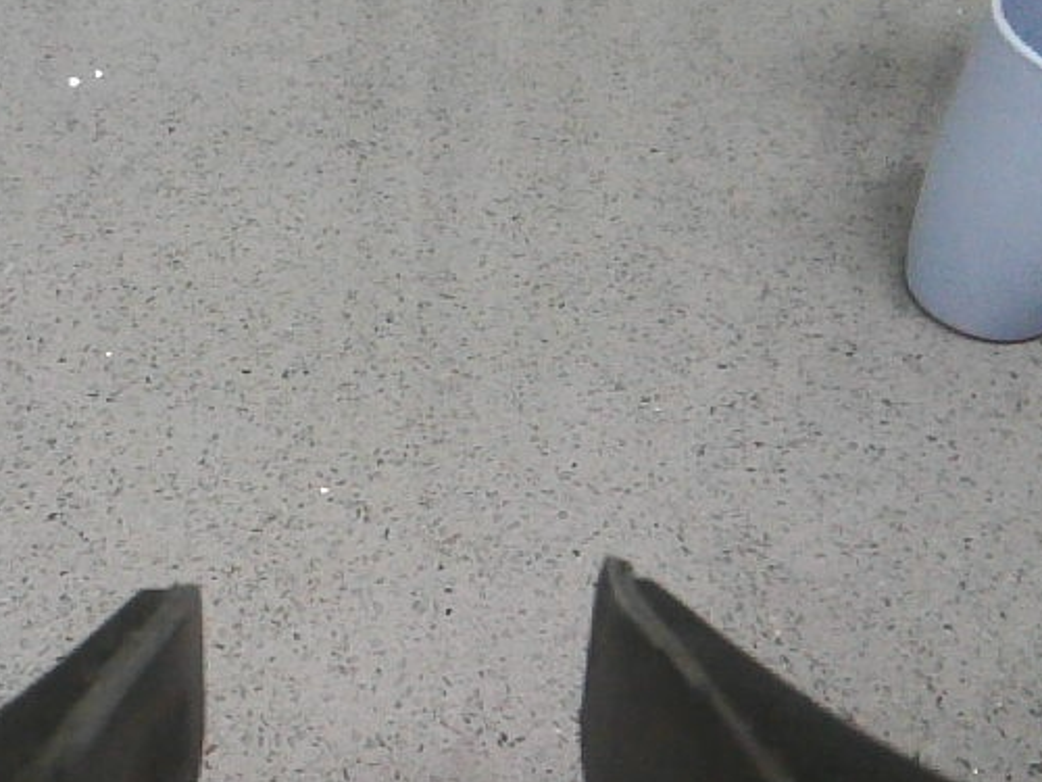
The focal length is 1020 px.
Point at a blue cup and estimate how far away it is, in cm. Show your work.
Location: (990, 174)
Endpoints: (981, 23), (981, 338)
Size in the image = 338 - 23 = 315 px
True size ≈ 10.6 cm
Distance from the camera = focal length × true size / size in the image = 1020 × 10.6 / 315 = 34.3 cm
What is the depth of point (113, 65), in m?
0.469
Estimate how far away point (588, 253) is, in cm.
39.0
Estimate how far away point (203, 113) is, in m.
0.446
